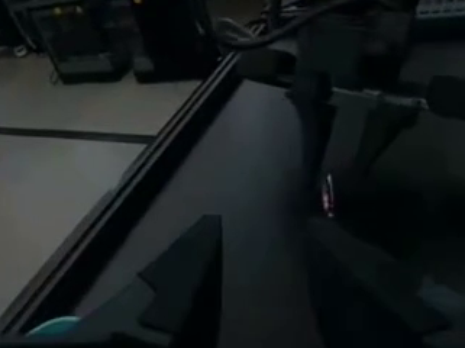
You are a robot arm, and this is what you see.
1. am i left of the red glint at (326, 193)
yes
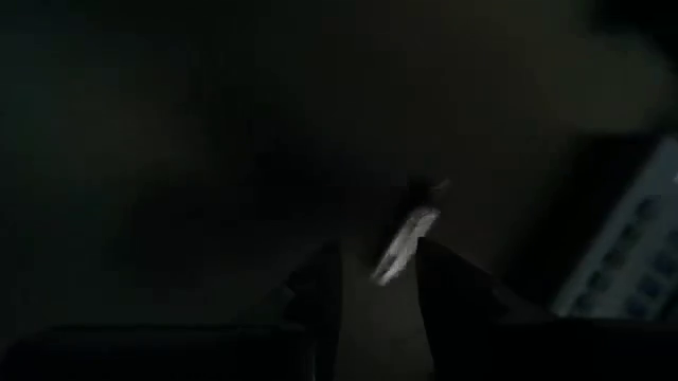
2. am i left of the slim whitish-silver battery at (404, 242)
yes
